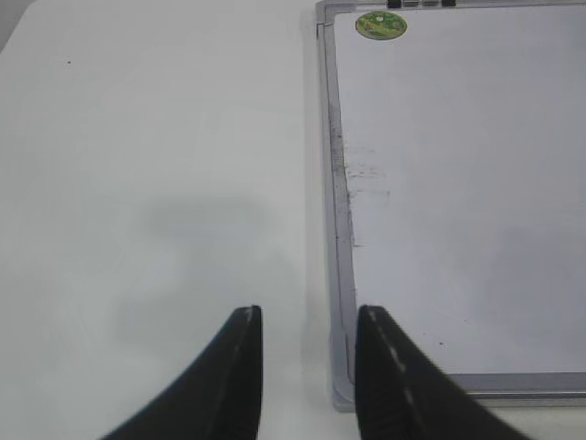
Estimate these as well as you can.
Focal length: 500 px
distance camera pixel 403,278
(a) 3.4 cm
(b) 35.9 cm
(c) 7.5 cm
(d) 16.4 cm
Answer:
(b)
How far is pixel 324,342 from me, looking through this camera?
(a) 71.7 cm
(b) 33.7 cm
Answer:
(b)
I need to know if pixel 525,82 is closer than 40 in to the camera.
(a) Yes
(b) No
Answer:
(a)
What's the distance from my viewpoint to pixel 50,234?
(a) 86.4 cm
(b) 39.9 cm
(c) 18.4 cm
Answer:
(b)
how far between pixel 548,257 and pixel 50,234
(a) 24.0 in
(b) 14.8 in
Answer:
(b)
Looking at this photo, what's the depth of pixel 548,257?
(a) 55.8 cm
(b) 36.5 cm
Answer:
(b)
